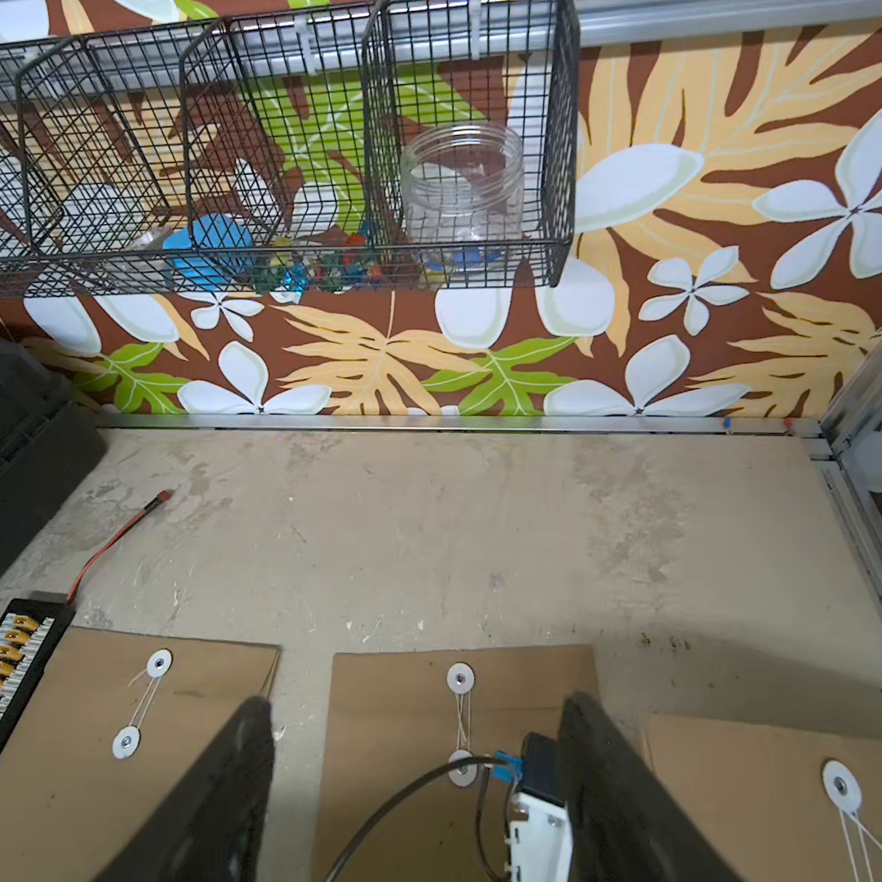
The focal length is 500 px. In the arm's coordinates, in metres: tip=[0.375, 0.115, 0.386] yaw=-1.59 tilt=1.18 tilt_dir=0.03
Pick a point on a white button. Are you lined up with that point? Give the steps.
White button: at (841, 786)
Spot straight below the gripper: (471, 856)
Error right in the image ~ 0.219 m
Error up in the image ~ 0.024 m
Image right, in the arm's axes = (cos(yaw), sin(yaw)) = (cos(-1.59), sin(-1.59)) = (-0.019, -1.000)
Image up, in the arm's axes = (-sin(yaw), cos(yaw)) = (1.000, -0.019)
Move = error right * image right + error up * image up = 0.219 * (-0.019, -1.000) + 0.024 * (1.000, -0.019) = (0.020, -0.219) m
New position = tip + move = (0.375, 0.115) + (0.020, -0.219) = (0.395, -0.104) m
Length of the move = sqrt(0.020**2 + (-0.219)**2) = 0.220 m
Lined up (within 0.02 m)? 0.220 >= 0.02, so no
